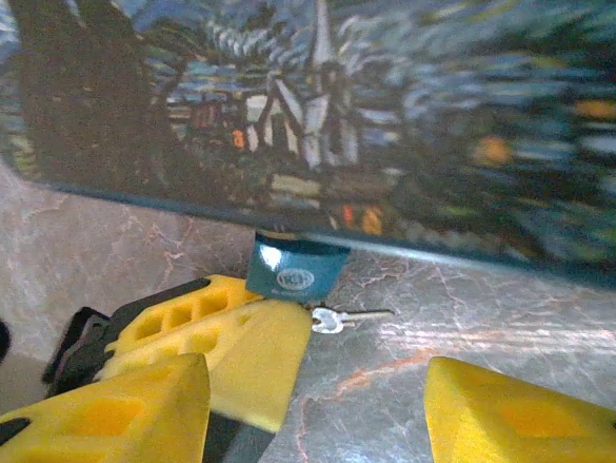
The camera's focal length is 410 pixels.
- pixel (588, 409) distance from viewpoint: 7 centimeters
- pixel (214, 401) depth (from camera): 11 centimeters
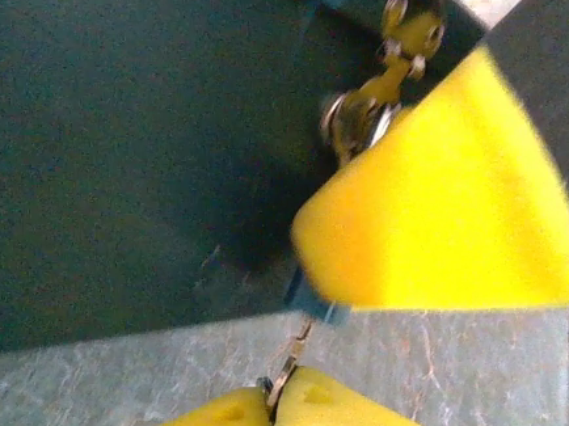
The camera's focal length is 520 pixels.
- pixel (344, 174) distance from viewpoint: 8 centimeters
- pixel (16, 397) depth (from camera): 14 centimeters
